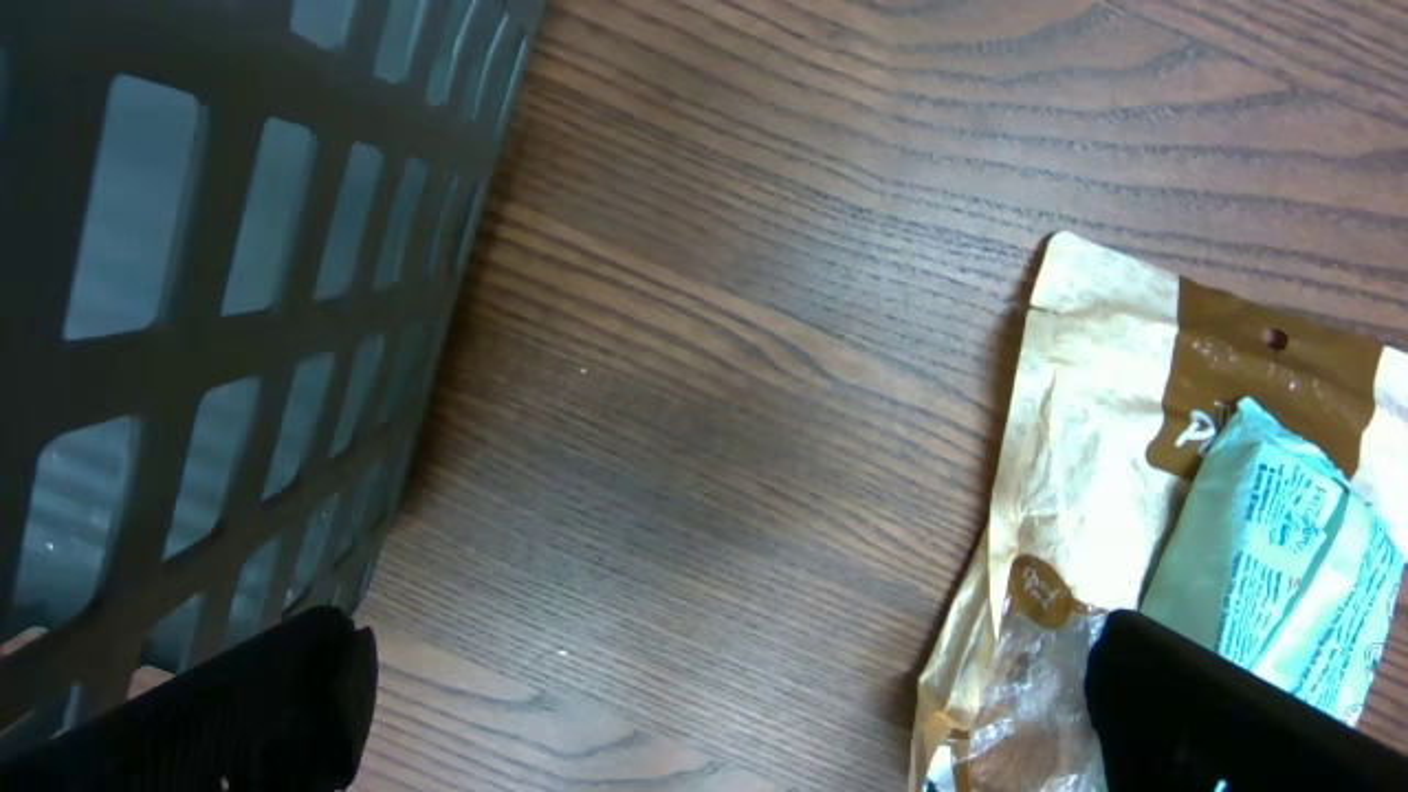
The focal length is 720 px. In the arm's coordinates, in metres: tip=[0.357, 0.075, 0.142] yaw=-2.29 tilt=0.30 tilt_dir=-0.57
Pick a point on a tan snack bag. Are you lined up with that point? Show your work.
Tan snack bag: pixel (1147, 348)
Spot straight below the gripper: (724, 424)
Error right in the picture ≈ 0.130 m
Error up in the picture ≈ 0.030 m
Picture right, in the arm's axes = (cos(yaw), sin(yaw)) = (cos(-2.29), sin(-2.29)) = (-0.659, -0.752)
Picture up, in the arm's axes = (-sin(yaw), cos(yaw)) = (0.752, -0.659)
Move = error right × picture right + error up × picture up = 0.130 × (-0.659, -0.752) + 0.030 × (0.752, -0.659) = (-0.063, -0.118) m
Target = tip + move = (0.357, 0.075) + (-0.063, -0.118) = (0.294, -0.043) m
Length of the move = √((-0.063)² + (-0.118)²) = 0.134 m
Lined up (within 0.02 m)? 0.134 ≥ 0.02, so no
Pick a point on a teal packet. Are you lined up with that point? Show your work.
Teal packet: pixel (1279, 573)
Spot straight below the gripper: (724, 424)
Error right in the picture ≈ 0.153 m
Error up in the picture ≈ -0.028 m
Picture right, in the arm's axes = (cos(yaw), sin(yaw)) = (cos(-2.29), sin(-2.29)) = (-0.659, -0.752)
Picture up, in the arm's axes = (-sin(yaw), cos(yaw)) = (0.752, -0.659)
Move = error right × picture right + error up × picture up = 0.153 × (-0.659, -0.752) + (-0.028) × (0.752, -0.659) = (-0.122, -0.097) m
Target = tip + move = (0.357, 0.075) + (-0.122, -0.097) = (0.235, -0.022) m
Length of the move = √((-0.122)² + (-0.097)²) = 0.156 m
Lined up (within 0.02 m)? 0.156 ≥ 0.02, so no
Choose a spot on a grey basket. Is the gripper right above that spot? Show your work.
Grey basket: pixel (320, 130)
Spot straight below the gripper: (724, 424)
Error right in the picture ≈ -0.066 m
Error up in the picture ≈ 0.074 m
Picture right, in the arm's axes = (cos(yaw), sin(yaw)) = (cos(-2.29), sin(-2.29)) = (-0.659, -0.752)
Picture up, in the arm's axes = (-sin(yaw), cos(yaw)) = (0.752, -0.659)
Move = error right × picture right + error up × picture up = -0.066 × (-0.659, -0.752) + 0.074 × (0.752, -0.659) = (0.099, 0.001) m
Target = tip + move = (0.357, 0.075) + (0.099, 0.001) = (0.456, 0.076) m
Length of the move = √(0.099² + 0.001²) = 0.099 m
Lined up (within 0.02 m)? 0.099 ≥ 0.02, so no
